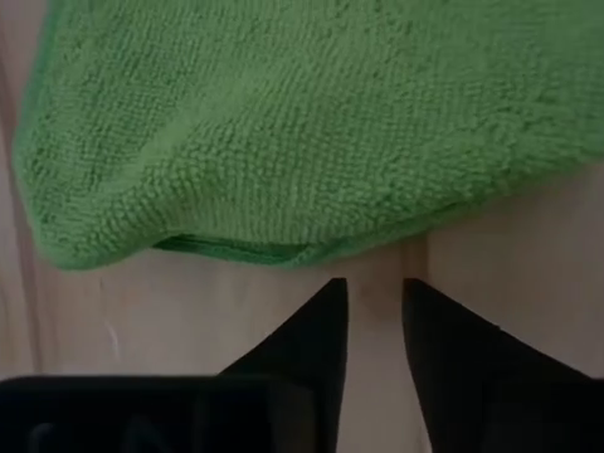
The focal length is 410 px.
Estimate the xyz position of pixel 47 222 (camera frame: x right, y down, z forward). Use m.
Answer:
(-0.068, -0.001, 0.116)

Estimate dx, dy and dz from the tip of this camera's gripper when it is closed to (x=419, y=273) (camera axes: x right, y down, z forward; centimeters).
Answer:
(1.1, -0.7, 0.3)

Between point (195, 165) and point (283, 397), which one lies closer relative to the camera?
point (283, 397)

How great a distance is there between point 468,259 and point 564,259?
24 mm

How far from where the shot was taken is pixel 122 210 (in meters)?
0.104

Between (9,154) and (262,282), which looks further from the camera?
(9,154)

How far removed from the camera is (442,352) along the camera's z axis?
7.3cm

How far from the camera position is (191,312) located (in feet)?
0.438

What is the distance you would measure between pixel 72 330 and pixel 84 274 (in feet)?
0.070

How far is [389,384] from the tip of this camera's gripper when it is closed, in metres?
0.029

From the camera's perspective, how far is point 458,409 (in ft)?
0.219

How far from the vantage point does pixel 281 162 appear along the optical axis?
3.61 inches

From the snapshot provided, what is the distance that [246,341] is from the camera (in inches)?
5.11

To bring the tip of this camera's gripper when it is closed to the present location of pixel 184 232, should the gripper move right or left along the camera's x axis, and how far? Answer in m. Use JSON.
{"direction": "left", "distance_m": 0.052}

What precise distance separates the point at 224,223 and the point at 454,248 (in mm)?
61

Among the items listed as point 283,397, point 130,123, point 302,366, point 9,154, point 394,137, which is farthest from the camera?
point 9,154

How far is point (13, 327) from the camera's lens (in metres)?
0.156

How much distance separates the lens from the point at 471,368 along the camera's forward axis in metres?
0.061

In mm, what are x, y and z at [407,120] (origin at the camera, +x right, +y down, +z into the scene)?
(22, -22, 84)

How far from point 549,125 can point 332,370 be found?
0.062m

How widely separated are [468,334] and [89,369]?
5.24 inches

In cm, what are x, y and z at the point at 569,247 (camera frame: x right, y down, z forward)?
(6.9, 0.5, 9.8)

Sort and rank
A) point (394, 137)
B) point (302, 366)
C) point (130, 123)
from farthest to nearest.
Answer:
point (130, 123) → point (394, 137) → point (302, 366)

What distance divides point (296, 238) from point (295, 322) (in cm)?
2.6

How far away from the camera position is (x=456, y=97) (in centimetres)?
8.0

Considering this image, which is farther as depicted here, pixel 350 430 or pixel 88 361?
pixel 88 361

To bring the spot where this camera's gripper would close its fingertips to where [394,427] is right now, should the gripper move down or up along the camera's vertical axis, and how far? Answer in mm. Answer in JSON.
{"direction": "down", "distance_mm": 40}
